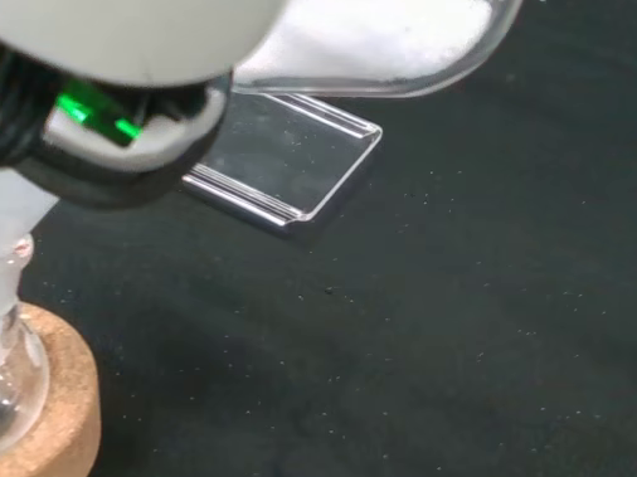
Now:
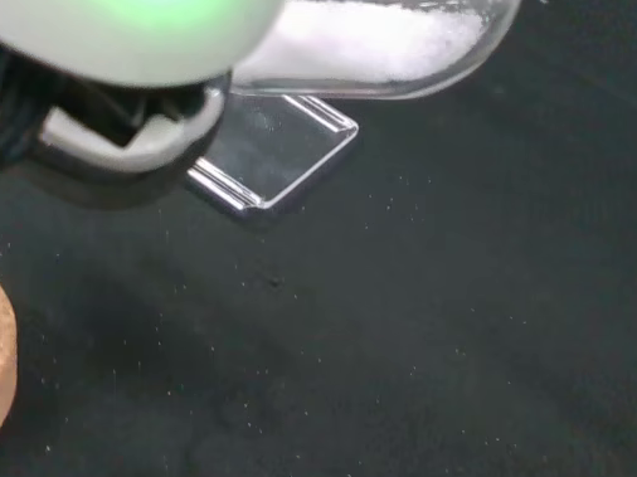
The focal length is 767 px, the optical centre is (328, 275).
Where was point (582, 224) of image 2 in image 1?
[619, 192]
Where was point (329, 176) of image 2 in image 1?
[362, 182]
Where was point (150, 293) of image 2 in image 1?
[211, 318]
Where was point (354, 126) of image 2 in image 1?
[377, 130]
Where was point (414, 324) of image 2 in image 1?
[473, 311]
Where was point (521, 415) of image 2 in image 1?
[597, 386]
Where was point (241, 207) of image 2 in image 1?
[282, 222]
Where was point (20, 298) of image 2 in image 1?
[91, 338]
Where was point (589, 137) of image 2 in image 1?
[609, 107]
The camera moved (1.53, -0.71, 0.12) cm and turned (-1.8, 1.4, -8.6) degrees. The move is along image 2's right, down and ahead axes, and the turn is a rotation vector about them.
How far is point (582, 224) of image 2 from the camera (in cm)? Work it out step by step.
Same point in image 1: (619, 192)
Lens distortion: small
Corrected for the turn = (619, 192) rotated by (1.8, -1.4, 8.6) degrees = (609, 211)
Parallax in x = 609 - 582 = 27 px
Pixels from centre = 609 - 328 = 281 px
Depth = (focal length * move right - pixels from centre * move ahead) / parallax = (767 * 1.53 - 281 * 0.12) / 27 = (1173.51 - 33.72) / 27 = 1139.79 / 27 = 42.2 cm
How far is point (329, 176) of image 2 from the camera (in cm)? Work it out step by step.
Same point in image 1: (362, 182)
Lens distortion: small
Corrected for the turn = (362, 182) rotated by (1.8, -1.4, 8.6) degrees = (359, 162)
Parallax in x = 359 - 329 = 30 px
Pixels from centre = 359 - 328 = 31 px
Depth = (focal length * move right - pixels from centre * move ahead) / parallax = (767 * 1.53 - 31 * 0.12) / 30 = (1173.51 - 3.72) / 30 = 1169.79 / 30 = 39.0 cm
